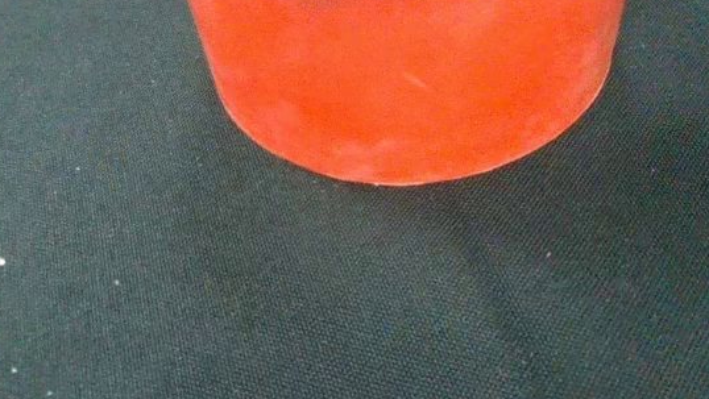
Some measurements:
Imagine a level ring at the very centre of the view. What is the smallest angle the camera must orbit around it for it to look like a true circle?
roughly 37°
